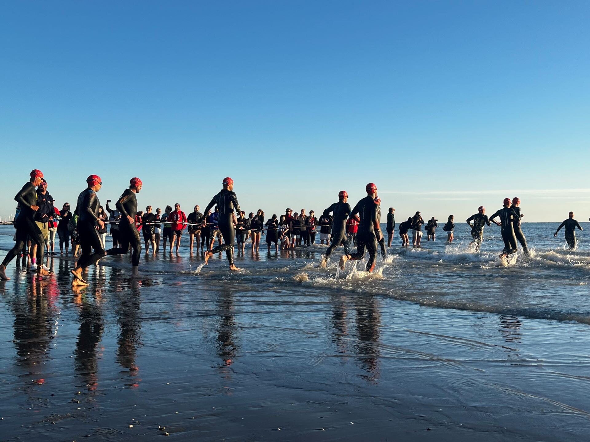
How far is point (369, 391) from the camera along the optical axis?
3.37 metres

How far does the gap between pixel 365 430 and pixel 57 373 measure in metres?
2.24

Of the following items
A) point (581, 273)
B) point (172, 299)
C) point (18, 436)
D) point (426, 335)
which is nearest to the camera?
point (18, 436)

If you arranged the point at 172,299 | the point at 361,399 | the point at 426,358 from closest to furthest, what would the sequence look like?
1. the point at 361,399
2. the point at 426,358
3. the point at 172,299

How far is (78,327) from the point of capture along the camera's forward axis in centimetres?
536

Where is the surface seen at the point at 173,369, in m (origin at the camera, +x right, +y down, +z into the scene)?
(-0.89, 1.09, 3.82)

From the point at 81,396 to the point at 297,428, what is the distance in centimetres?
139

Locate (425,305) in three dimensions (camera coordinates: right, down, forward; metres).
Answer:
(1.82, 1.18, 7.27)

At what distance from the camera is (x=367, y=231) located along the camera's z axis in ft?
35.3

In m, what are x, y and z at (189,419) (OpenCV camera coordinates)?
(-0.58, 1.09, 2.86)

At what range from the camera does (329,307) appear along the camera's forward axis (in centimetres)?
691

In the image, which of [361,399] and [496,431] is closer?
[496,431]

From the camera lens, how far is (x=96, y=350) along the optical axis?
4.37 m

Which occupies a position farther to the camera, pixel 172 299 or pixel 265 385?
pixel 172 299

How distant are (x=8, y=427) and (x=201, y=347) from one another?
1.95 metres

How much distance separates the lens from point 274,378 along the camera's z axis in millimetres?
3625

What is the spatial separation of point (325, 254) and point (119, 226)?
15.5ft

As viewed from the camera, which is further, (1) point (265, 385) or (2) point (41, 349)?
(2) point (41, 349)

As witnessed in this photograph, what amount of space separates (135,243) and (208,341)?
18.1 ft

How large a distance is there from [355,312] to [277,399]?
3.41m

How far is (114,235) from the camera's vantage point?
1795 cm

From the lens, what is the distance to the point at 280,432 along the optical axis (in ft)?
8.87

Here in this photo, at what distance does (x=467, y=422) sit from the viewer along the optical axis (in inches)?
112
